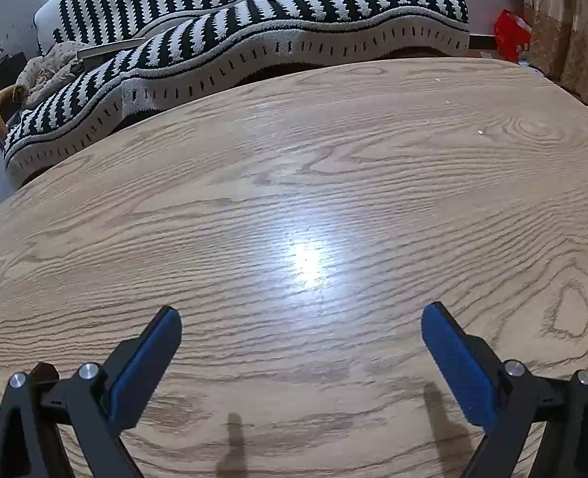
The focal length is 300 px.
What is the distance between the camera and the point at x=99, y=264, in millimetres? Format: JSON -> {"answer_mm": 218}
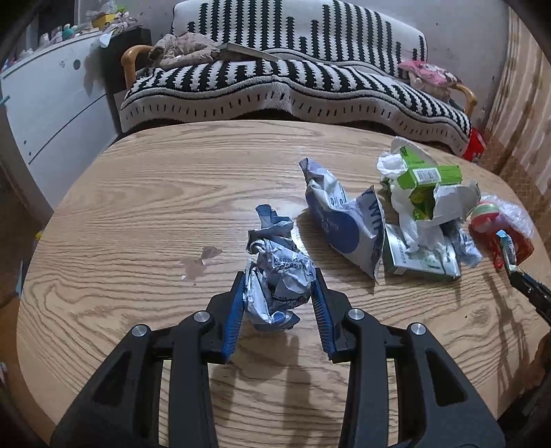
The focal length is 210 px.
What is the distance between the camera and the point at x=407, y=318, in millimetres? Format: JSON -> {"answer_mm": 150}
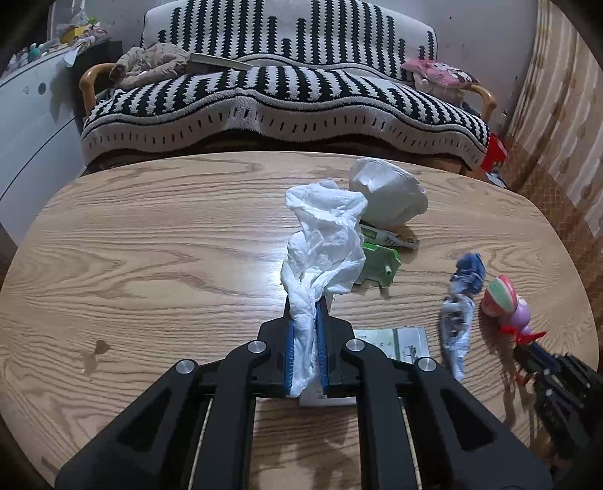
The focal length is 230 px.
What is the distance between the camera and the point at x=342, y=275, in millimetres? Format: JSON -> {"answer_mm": 115}
